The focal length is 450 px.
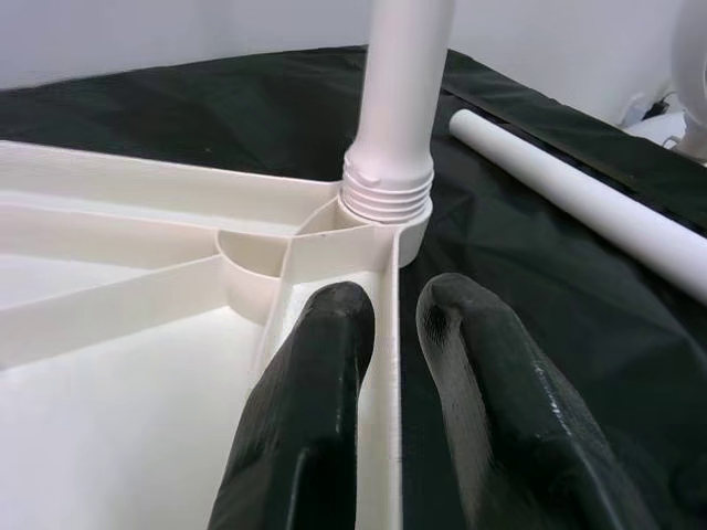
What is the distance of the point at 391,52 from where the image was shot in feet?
0.63

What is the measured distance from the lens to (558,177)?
32.6 centimetres

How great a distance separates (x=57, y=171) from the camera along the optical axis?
0.752ft

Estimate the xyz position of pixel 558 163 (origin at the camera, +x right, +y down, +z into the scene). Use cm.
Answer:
(15.0, -7.6, 33.4)

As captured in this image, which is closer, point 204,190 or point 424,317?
point 424,317

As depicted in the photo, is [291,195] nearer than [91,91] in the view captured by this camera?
Yes

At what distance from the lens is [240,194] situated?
0.24 meters

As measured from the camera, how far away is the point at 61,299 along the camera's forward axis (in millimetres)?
176

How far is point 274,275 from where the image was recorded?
0.22 meters

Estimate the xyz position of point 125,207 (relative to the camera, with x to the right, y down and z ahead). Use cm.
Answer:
(-12.3, -3.1, 23.3)

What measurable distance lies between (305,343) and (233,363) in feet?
0.42

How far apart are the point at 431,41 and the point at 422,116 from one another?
0.105 feet

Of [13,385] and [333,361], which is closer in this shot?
[333,361]

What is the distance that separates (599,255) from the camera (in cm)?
29.6

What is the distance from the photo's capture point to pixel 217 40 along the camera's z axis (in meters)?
0.43

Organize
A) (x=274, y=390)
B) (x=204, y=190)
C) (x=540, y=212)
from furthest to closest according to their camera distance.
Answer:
(x=540, y=212) → (x=204, y=190) → (x=274, y=390)

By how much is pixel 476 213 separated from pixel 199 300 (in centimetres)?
20.1

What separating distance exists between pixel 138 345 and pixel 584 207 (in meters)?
0.29

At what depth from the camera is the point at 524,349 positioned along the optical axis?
0.07 m

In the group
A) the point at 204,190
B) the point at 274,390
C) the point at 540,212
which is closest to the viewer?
the point at 274,390

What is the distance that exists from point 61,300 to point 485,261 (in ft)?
0.73

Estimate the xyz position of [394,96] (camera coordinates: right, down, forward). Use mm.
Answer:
(16, -76, 200)

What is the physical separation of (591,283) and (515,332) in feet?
0.77
